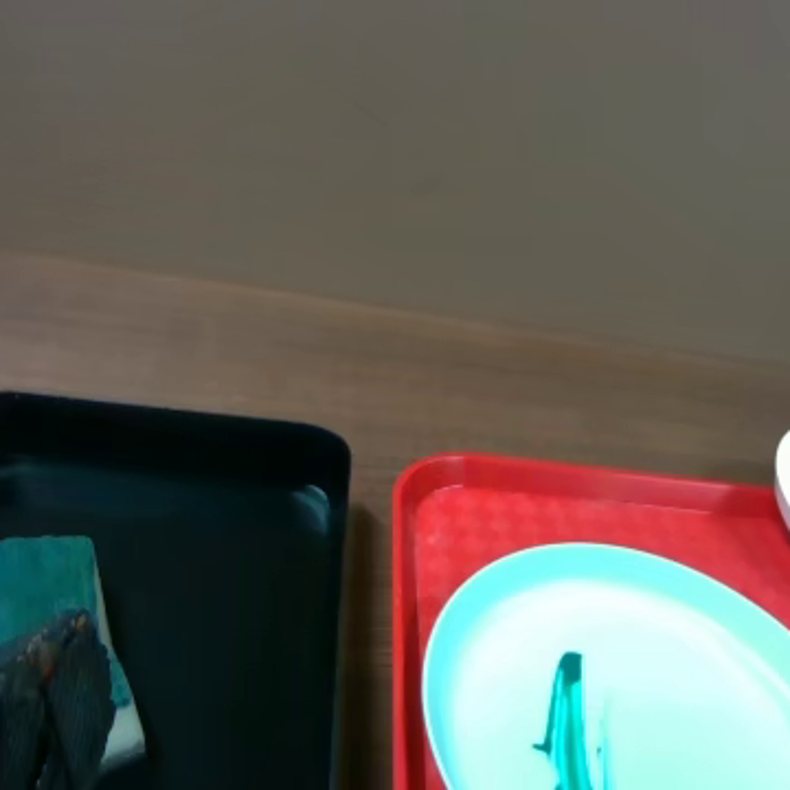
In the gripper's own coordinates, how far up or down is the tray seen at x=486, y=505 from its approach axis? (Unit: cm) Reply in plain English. The up/down offset of the tray seen at x=486, y=505 from the tool axis, in the gripper's own frame, is 15.8 cm down.
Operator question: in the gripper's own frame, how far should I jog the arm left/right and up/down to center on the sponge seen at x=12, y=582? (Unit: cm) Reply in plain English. Aligning the claw with the sponge seen at x=12, y=582 in the gripper frame takes 16.4 cm to the left and 10.0 cm down.
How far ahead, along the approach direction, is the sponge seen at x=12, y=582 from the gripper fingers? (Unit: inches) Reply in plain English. The fingertips would draw even with the sponge seen at x=12, y=582 after a forward move of 5.1 in.
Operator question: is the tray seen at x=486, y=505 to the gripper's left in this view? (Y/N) N
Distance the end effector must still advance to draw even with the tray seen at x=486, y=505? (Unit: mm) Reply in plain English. Ignoring sideways offset, the tray seen at x=486, y=505 is ahead of the fingertips along the gripper's pointing direction by 262 mm.
